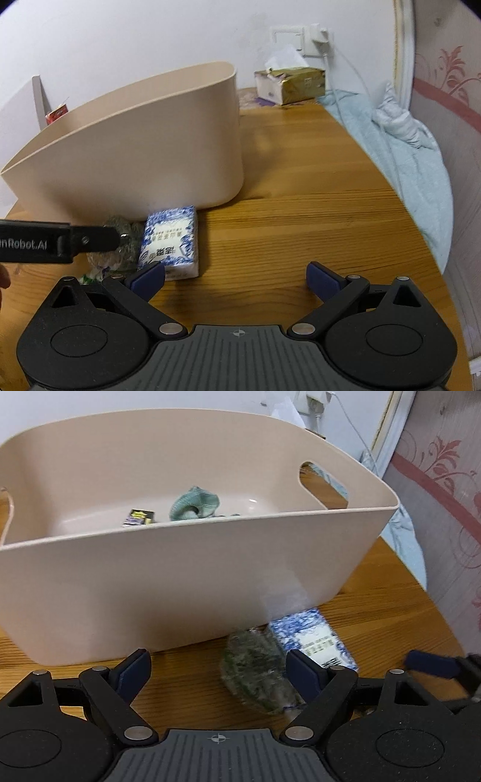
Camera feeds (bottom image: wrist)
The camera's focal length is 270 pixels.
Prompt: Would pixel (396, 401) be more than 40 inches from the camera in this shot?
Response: No

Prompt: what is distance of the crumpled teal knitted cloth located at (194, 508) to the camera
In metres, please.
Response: Approximately 0.230 metres

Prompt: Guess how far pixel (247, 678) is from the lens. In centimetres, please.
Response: Approximately 15.1 centimetres

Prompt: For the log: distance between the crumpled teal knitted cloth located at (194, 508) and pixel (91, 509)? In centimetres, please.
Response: Approximately 12.7 centimetres

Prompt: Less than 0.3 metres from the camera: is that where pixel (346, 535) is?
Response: Yes

